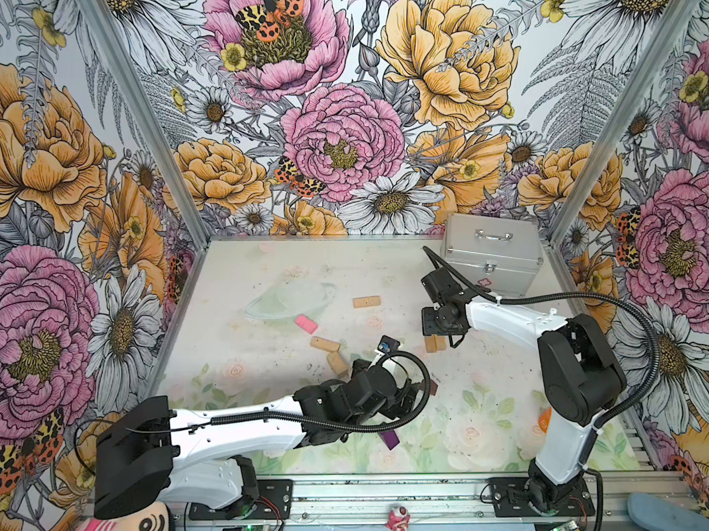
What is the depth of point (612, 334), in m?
1.00
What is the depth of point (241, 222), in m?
1.23
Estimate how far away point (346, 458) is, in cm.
81.0
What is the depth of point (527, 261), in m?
0.97
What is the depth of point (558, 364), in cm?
49.9
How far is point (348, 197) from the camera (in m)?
1.16
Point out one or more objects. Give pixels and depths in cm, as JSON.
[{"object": "natural block behind yellow", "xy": [363, 302], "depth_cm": 105.9}, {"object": "aluminium front rail", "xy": [503, 508], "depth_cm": 74.1}, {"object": "grey blue cushion pad", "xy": [665, 518], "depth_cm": 71.0}]
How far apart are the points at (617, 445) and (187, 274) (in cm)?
125.5
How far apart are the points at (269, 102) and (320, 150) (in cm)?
17.5
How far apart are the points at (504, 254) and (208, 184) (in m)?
0.88
